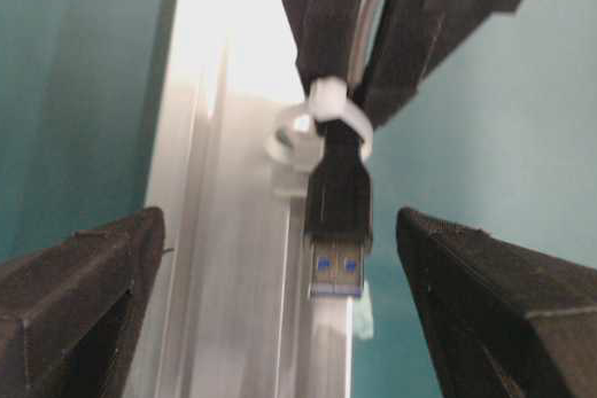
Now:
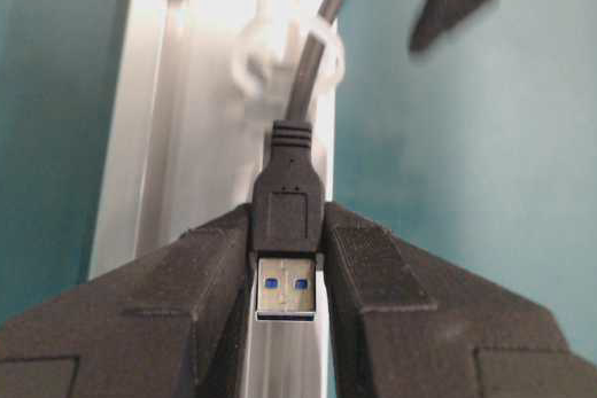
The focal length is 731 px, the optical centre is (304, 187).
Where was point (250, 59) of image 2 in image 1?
[280, 130]
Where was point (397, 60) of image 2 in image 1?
[414, 130]
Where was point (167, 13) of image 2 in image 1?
[200, 82]
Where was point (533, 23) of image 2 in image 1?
[542, 98]
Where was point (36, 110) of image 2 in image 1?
[72, 168]
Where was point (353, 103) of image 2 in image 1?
[372, 170]
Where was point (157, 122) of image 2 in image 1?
[190, 186]
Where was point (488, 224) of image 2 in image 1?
hidden
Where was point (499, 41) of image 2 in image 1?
[510, 115]
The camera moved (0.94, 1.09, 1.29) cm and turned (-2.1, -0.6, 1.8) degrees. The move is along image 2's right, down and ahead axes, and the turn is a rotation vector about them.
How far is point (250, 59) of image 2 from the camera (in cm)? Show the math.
In image 1: (280, 130)
Lens distortion: small
Corrected for the turn = (280, 130) rotated by (2.1, 0.6, -1.8) degrees = (285, 104)
Shift in y = 104 - 59 = 45 px
Pixels from centre = 104 - 187 = -83 px
Depth = (focal length × move down - pixels from centre × move ahead) / shift = (731 × 1.09 - (-83) × 1.29) / 45 = (796.79 - (-107.07)) / 45 = 903.86 / 45 = 20.1 cm
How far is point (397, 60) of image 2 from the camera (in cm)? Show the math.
In image 1: (414, 130)
Lens distortion: small
Corrected for the turn = (414, 130) rotated by (2.1, 0.6, -1.8) degrees = (420, 99)
Shift in y = 99 - 60 = 39 px
Pixels from centre = 99 - 187 = -88 px
Depth = (focal length × move down - pixels from centre × move ahead) / shift = (731 × 1.09 - (-88) × 1.29) / 39 = (796.79 - (-113.52)) / 39 = 910.31 / 39 = 23.3 cm
